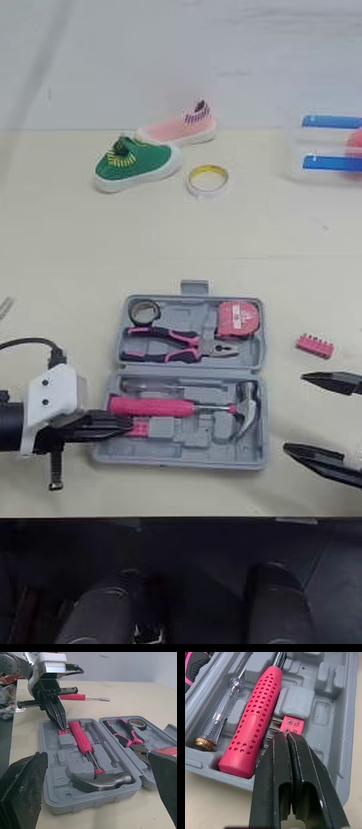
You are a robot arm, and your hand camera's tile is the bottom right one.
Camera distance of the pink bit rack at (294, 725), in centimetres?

10.8 centimetres

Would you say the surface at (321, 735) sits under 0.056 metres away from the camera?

No

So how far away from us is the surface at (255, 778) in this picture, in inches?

2.3 inches

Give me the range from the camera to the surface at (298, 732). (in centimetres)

10.6 centimetres

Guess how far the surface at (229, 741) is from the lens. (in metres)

0.118 metres

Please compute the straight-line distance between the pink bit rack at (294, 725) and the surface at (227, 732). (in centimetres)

5.4 centimetres

